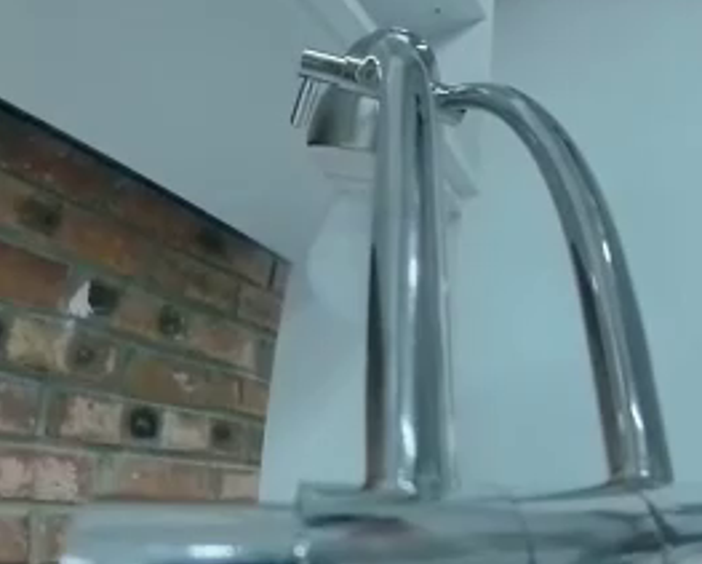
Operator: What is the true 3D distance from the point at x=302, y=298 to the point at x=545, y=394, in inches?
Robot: 15.4 in
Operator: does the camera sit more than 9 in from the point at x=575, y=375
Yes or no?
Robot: yes
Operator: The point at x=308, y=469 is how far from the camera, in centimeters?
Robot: 39.4 cm
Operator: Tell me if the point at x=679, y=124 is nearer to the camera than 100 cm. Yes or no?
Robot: yes
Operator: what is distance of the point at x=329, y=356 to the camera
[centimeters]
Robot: 43.5 cm
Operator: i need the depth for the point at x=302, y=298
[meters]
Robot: 0.507 m
